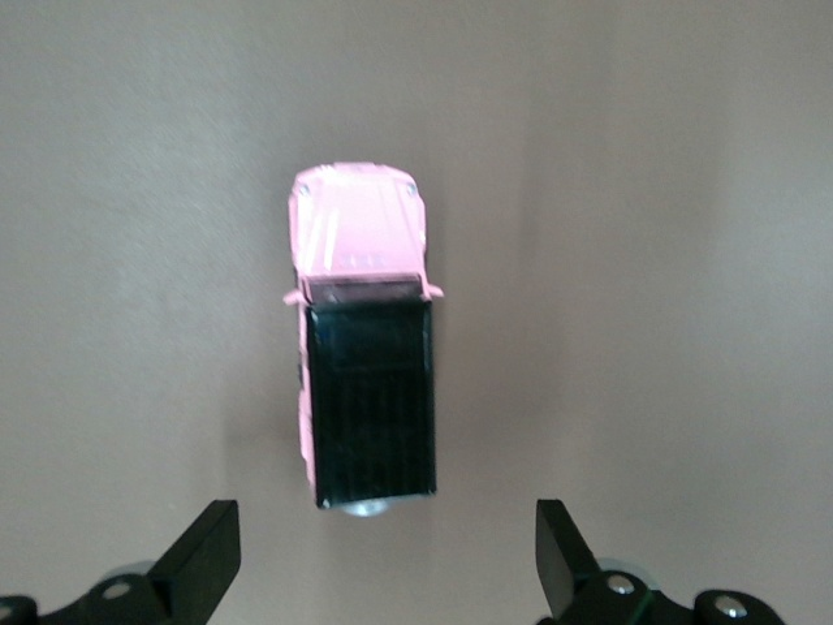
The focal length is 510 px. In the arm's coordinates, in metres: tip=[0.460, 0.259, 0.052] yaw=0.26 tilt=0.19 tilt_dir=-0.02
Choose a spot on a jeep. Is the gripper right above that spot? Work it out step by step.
Jeep: pixel (361, 339)
Spot straight below the gripper: (385, 496)
Gap right in the image ≈ -0.006 m
Gap up in the image ≈ 0.054 m
Image right, in the arm's axes = (cos(yaw), sin(yaw)) = (cos(0.26), sin(0.26)) = (0.966, 0.257)
Image up, in the arm's axes = (-sin(yaw), cos(yaw)) = (-0.257, 0.966)
Move = gap right × image right + gap up × image up = -0.006 × (0.966, 0.257) + 0.054 × (-0.257, 0.966) = (-0.020, 0.051) m
Goal = tip + move = (0.460, 0.259) + (-0.020, 0.051) = (0.440, 0.310) m
Distance to move = √((-0.020)² + 0.051²) = 0.055 m
Lined up (within 0.02 m)? 0.055 ≥ 0.02, so no
